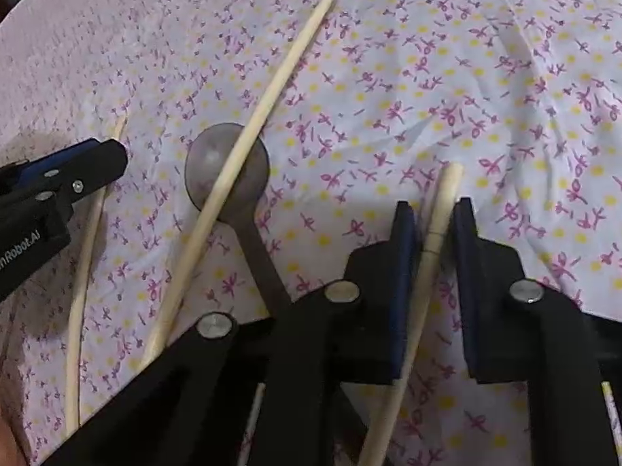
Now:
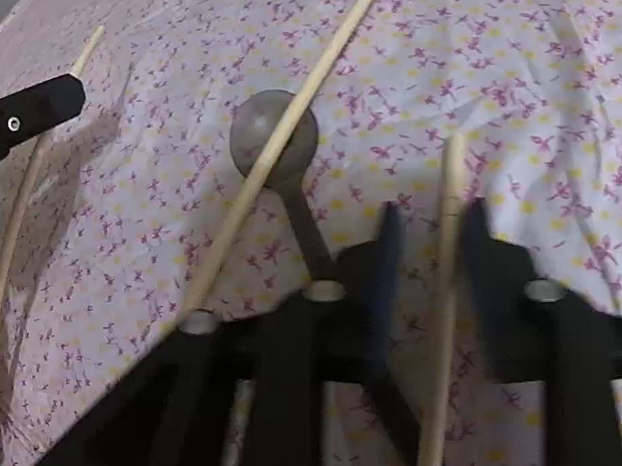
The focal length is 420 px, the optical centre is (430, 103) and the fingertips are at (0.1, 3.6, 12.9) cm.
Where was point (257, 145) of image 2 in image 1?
[211, 178]
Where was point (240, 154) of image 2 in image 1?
[195, 189]
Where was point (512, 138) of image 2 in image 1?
[461, 159]
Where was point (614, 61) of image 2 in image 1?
[567, 71]
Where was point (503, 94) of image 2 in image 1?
[451, 113]
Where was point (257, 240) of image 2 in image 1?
[216, 274]
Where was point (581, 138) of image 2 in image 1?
[531, 154]
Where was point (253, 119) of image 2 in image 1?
[206, 153]
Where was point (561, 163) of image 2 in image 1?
[512, 182]
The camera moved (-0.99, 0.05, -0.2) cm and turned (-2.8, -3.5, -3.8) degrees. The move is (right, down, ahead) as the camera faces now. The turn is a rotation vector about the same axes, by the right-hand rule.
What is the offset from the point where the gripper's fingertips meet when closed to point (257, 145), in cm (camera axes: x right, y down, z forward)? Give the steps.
In image 1: (211, 178)
Lens distortion: too large to triangulate
Depth ≈ 14.5 cm
Right of the camera ≈ -6.4 cm
Down from the camera ≈ 1.5 cm
Offset = (right, down, depth) - fingertips = (-6.4, 1.5, 14.5) - (0.1, 3.6, 12.9) = (-6.5, -2.1, 1.6) cm
Between the fingers? no
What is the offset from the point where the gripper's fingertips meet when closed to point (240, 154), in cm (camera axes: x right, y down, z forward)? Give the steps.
In image 1: (195, 189)
Lens distortion: too large to triangulate
Depth ≈ 14.5 cm
Right of the camera ≈ -7.1 cm
Down from the camera ≈ 1.9 cm
Offset = (right, down, depth) - fingertips = (-7.1, 1.9, 14.5) - (0.1, 3.6, 12.9) = (-7.2, -1.7, 1.6) cm
Between the fingers? no
